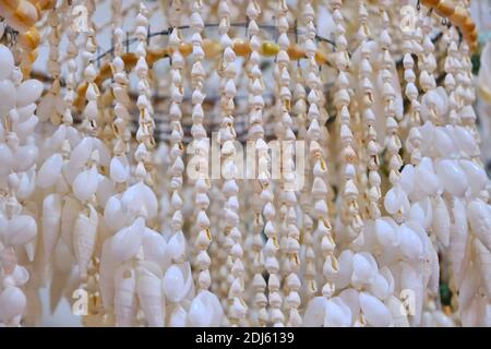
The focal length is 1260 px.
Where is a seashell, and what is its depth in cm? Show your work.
Pixel: (458, 240)
Edge pixels: (457, 284), (458, 199)
Size in the image = sqrt((458 - 457)^2 + (284 - 199)^2) = 85 px
Actual size: about 4.2 cm
Distance from the camera = focal length * actual size / size in the image = 1260 * 4.2 / 85 = 62.3 cm
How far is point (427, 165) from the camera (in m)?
0.616
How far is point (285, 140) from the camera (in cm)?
61.4
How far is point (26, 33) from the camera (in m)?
0.616
